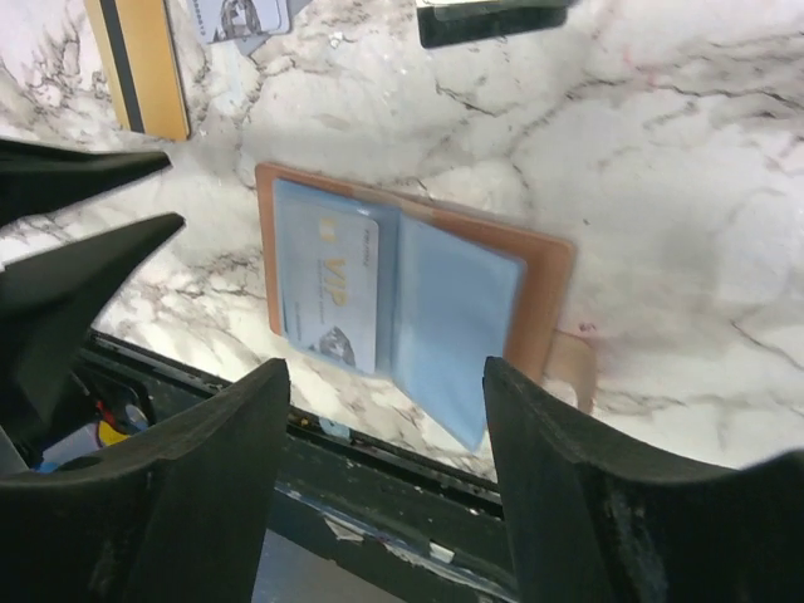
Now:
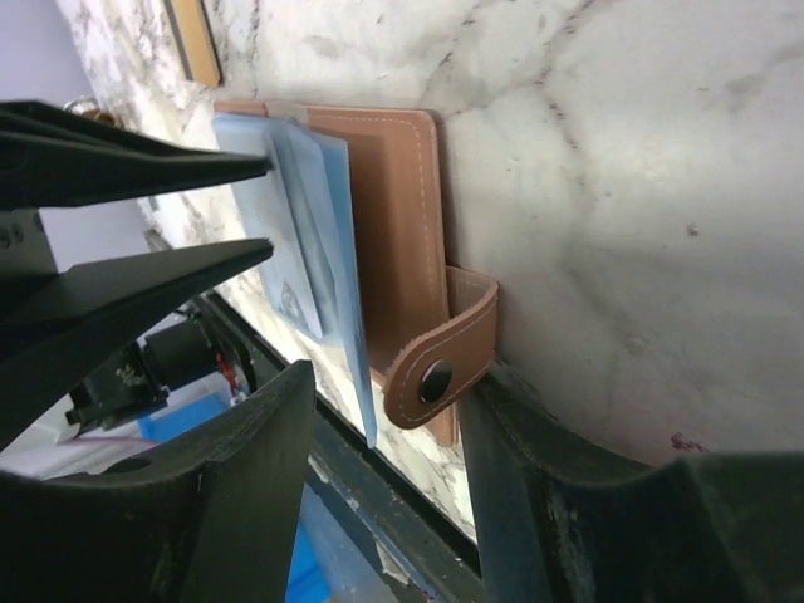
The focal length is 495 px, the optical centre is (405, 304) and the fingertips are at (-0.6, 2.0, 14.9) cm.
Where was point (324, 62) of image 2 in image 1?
[333, 132]
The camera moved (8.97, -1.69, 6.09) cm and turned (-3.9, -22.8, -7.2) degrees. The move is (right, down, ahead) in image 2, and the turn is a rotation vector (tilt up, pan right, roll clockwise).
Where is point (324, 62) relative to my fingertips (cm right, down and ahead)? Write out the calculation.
Match in image 1: (333, 132)
Lens distortion: small
Corrected for the turn = (333, 132) rotated by (3.9, 22.8, 7.2) degrees = (560, 92)
Parallax in x = 560 - 324 = 236 px
Pixels from centre = 560 - 405 = 155 px
Depth = (focal length · move right - pixels from centre · move ahead) / parallax = (495 · 8.97 - 155 · 6.09) / 236 = (4440.15 - 943.95) / 236 = 3496.2 / 236 = 14.8 cm
Right of the camera = (x - centre x) · depth / focal length = (324 - 405) · 14.8 / 495 = -2.4 cm
Down from the camera = (y - centre y) · depth / focal length = (62 - 304) · 14.8 / 495 = -7.2 cm
Offset = (right, down, depth) - fingertips = (-2.4, -7.2, 14.8) - (-0.6, 2.0, 14.9) = (-1.8, -9.2, -0.1) cm
Would the fingertips close on that exact spot? no
